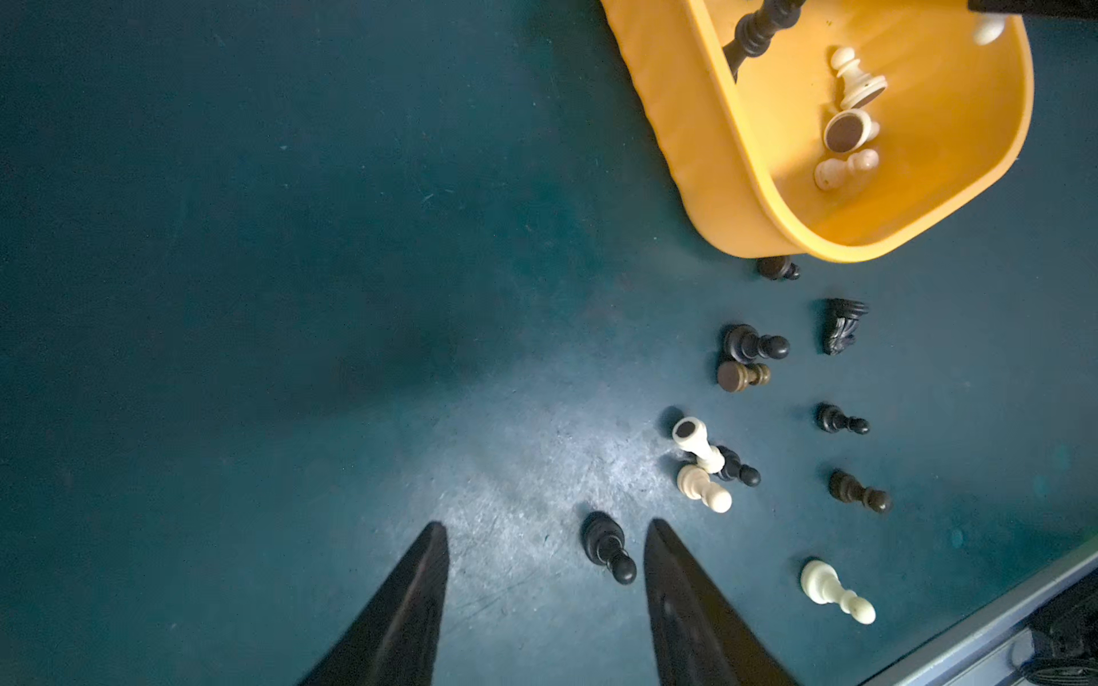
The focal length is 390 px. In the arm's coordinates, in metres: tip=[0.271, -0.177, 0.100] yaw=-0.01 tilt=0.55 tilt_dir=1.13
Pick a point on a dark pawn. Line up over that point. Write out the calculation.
Dark pawn: at (600, 534)
Spot straight below the gripper: (498, 452)
Offset right in the picture ≈ 0.047 m
Offset up in the picture ≈ -0.038 m
Picture right, in the arm's axes = (cos(yaw), sin(yaw)) = (cos(-0.01), sin(-0.01)) = (1.000, -0.010)
Picture up, in the arm's axes = (-sin(yaw), cos(yaw)) = (0.010, 1.000)
Move = offset right × picture right + offset up × picture up = 0.047 × (1.000, -0.010) + (-0.038) × (0.010, 1.000) = (0.047, -0.038) m
Target = tip + move = (0.271, -0.177) + (0.047, -0.038) = (0.318, -0.215) m
Distance to move = √(0.047² + (-0.038)²) = 0.060 m
Already lined up (within 0.02 m)? 0.060 ≥ 0.02, so no
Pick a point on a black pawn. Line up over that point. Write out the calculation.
Black pawn: at (832, 420)
Spot straight below the gripper: (498, 452)
Offset right in the picture ≈ 0.191 m
Offset up in the picture ≈ 0.006 m
Picture right, in the arm's axes = (cos(yaw), sin(yaw)) = (cos(-0.01), sin(-0.01)) = (1.000, -0.010)
Picture up, in the arm's axes = (-sin(yaw), cos(yaw)) = (0.010, 1.000)
Move = offset right × picture right + offset up × picture up = 0.191 × (1.000, -0.010) + 0.006 × (0.010, 1.000) = (0.191, 0.004) m
Target = tip + move = (0.271, -0.177) + (0.191, 0.004) = (0.462, -0.173) m
Distance to move = √(0.191² + 0.004²) = 0.191 m
Already lined up (within 0.02 m)? 0.191 ≥ 0.02, so no
